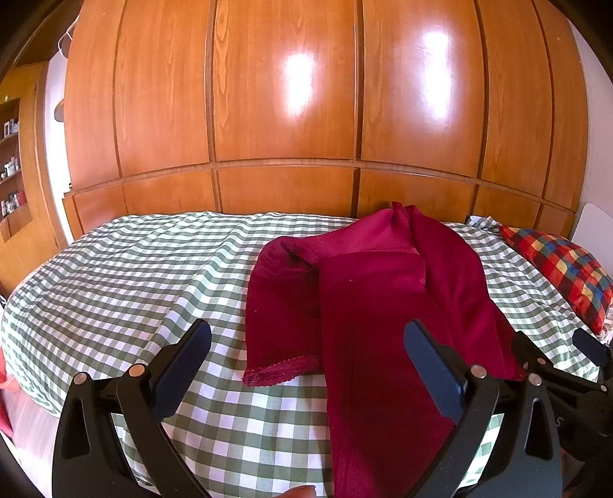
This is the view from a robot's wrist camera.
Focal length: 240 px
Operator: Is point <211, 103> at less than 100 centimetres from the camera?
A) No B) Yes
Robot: B) Yes
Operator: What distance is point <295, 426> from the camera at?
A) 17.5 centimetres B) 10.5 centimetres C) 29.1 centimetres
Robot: A) 17.5 centimetres
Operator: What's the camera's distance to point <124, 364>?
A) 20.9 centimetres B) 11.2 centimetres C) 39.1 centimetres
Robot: A) 20.9 centimetres
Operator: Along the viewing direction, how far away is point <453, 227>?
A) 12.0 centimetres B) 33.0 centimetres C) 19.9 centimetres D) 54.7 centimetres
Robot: D) 54.7 centimetres
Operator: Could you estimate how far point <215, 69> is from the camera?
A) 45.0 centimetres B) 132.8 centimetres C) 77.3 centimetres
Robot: A) 45.0 centimetres
